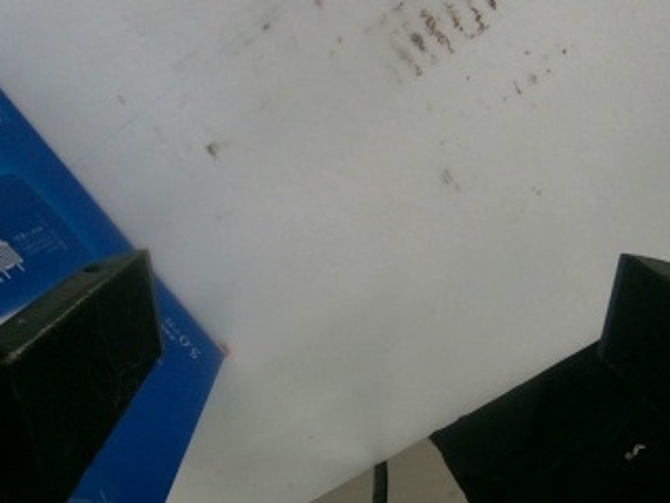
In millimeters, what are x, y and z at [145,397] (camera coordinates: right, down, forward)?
(-91, 70, 217)

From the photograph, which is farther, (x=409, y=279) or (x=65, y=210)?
(x=409, y=279)

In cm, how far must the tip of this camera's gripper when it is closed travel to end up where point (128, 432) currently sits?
14.6

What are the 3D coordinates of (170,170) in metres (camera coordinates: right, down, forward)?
(-0.100, -0.049, 0.275)

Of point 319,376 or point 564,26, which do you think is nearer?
point 564,26

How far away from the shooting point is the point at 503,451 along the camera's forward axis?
46.6cm

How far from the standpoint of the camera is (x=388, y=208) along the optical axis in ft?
0.943

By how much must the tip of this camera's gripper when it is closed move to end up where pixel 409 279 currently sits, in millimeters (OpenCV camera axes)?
(40, 11, 189)

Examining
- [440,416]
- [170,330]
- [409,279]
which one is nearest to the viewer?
[170,330]

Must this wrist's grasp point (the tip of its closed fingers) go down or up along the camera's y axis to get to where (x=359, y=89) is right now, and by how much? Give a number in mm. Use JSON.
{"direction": "up", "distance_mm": 102}

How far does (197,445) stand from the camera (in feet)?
1.099

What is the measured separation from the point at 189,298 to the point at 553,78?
26.4 cm

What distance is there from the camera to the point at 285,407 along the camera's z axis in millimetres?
328

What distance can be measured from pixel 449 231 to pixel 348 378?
0.125 m

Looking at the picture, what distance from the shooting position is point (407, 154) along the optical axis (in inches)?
10.94

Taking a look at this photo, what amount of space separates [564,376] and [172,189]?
0.399m

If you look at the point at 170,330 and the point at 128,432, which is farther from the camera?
the point at 170,330

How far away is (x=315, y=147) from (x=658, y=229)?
0.233 m

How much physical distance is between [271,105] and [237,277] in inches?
4.34

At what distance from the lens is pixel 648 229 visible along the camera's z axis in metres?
0.299

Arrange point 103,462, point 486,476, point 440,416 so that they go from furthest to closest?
point 486,476
point 440,416
point 103,462

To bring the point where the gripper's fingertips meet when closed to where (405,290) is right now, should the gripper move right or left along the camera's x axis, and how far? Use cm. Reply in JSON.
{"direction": "right", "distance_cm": 3.8}

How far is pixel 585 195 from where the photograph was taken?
0.953 feet

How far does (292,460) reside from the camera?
34.2 cm

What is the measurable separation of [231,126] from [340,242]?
3.81 inches

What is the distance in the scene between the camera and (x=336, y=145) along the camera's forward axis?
27.5 centimetres

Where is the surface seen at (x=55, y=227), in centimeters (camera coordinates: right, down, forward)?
(-14.2, -1.2, 22.9)
